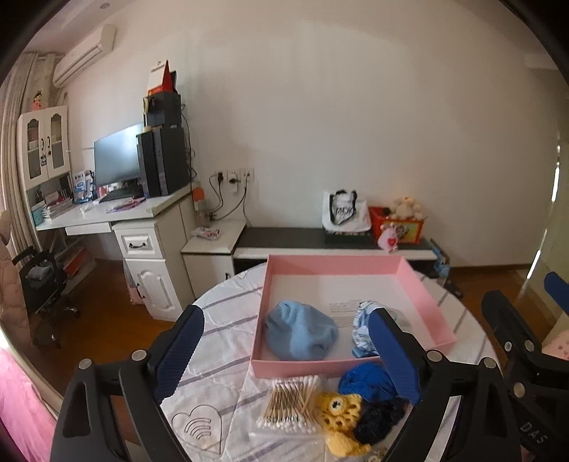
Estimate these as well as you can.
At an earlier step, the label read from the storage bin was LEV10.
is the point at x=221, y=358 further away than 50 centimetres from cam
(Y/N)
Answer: N
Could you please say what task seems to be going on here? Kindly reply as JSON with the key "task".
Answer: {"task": "sorting soft items on a table into a pink tray"}
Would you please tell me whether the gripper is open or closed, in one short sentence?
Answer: The gripper appears to be open.
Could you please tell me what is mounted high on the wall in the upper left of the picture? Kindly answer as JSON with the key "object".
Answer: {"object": "white wall-mounted air conditioner"}
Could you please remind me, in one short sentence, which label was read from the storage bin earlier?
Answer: The label read from the storage bin was LEV10.
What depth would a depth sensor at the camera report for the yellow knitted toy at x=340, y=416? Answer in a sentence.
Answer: The camera is 17.9 centimetres from the yellow knitted toy at x=340, y=416.
